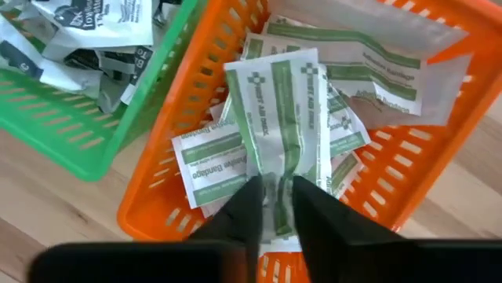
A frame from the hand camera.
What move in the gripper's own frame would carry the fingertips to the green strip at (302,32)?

14 mm right, 62 mm up, 48 mm forward

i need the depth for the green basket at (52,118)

130 mm

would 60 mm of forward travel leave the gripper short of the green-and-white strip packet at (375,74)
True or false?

false

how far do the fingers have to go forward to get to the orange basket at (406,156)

10 mm

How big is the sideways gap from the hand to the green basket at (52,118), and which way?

115 mm left

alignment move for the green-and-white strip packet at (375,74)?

46 mm right, 43 mm up

